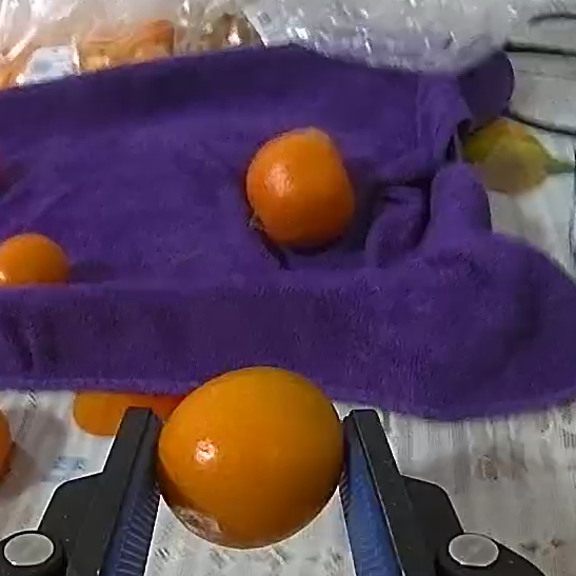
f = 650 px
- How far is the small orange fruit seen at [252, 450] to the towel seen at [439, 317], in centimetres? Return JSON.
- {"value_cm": 8.6}
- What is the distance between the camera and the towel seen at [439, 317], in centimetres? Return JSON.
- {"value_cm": 17.0}
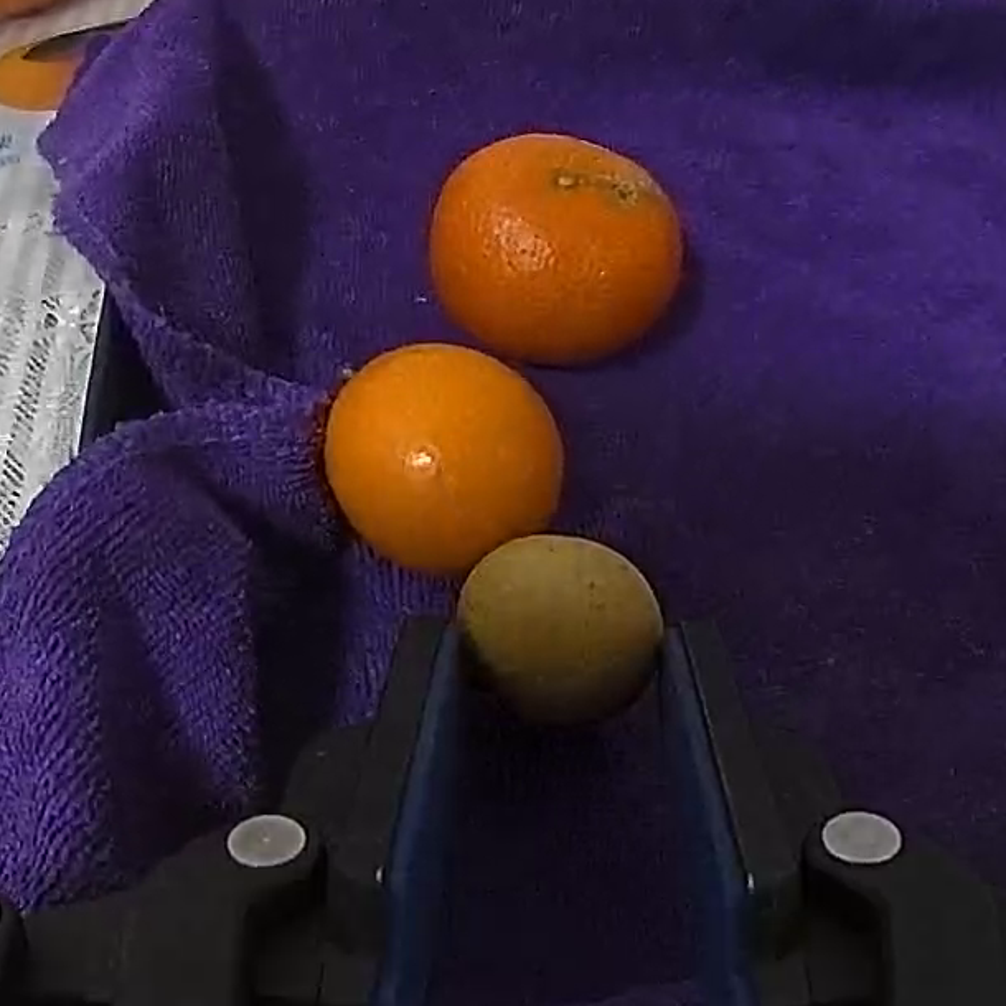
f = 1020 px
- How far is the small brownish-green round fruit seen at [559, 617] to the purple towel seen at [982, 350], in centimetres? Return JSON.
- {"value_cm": 11.5}
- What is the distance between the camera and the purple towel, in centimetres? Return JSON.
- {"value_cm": 18.9}
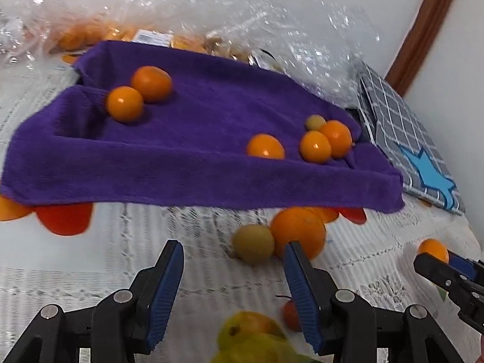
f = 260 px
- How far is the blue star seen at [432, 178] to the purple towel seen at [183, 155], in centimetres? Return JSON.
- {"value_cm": 41.4}
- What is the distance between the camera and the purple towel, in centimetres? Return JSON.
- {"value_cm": 15.5}
